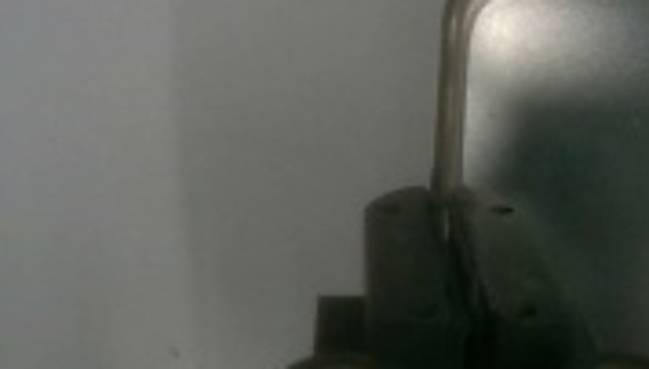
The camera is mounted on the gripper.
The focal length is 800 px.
sensor-to-surface at (249, 275) distance:
172mm
less depth (the surface at (63, 221) vs the surface at (428, 367)):
the surface at (428, 367)
estimated depth of the surface at (111, 16):
176mm
